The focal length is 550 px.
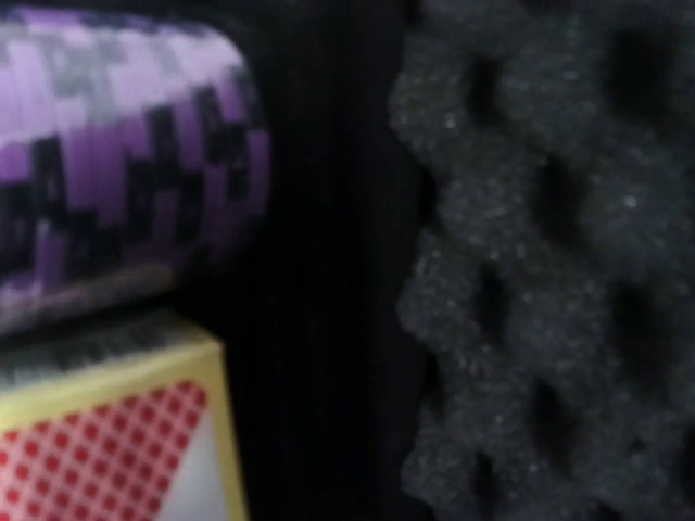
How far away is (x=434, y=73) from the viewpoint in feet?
0.270

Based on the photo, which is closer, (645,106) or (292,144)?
(645,106)

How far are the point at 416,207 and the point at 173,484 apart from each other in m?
0.057

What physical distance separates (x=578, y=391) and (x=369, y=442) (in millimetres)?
39

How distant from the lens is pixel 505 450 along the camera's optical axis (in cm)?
8.6

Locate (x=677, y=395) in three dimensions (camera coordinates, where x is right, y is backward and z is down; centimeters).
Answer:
(4.2, -6.2, 1.7)

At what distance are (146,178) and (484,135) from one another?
4.8cm

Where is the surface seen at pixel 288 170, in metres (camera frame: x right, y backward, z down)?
(-0.008, -0.082, -0.013)

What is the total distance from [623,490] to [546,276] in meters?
0.032

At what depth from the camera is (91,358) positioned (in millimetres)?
69

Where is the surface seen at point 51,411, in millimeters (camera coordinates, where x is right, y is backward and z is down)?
(-36, -62, 18)

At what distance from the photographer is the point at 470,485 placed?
9.3cm

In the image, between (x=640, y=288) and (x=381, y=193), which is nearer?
(x=640, y=288)

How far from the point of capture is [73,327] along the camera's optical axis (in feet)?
0.243

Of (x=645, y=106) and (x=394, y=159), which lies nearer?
(x=645, y=106)

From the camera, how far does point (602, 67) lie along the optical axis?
64mm

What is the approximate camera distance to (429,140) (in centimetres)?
8.6

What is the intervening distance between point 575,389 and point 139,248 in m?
0.061

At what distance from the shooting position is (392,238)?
9.0cm

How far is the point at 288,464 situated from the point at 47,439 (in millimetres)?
43

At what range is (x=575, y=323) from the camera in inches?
2.88
